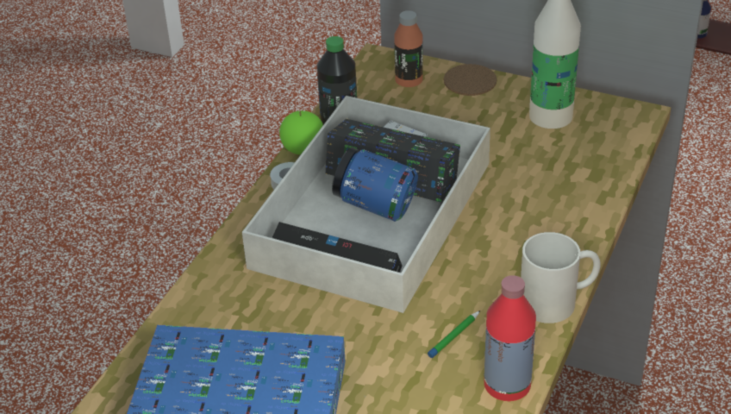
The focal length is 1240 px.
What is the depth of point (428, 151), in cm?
197.8
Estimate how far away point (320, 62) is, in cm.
212.2
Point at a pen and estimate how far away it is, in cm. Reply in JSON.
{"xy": [452, 335], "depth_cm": 177.4}
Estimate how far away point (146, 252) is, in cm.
319.0
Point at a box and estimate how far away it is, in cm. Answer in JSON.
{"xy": [402, 149], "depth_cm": 197.7}
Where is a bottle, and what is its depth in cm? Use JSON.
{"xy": [334, 77], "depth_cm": 210.8}
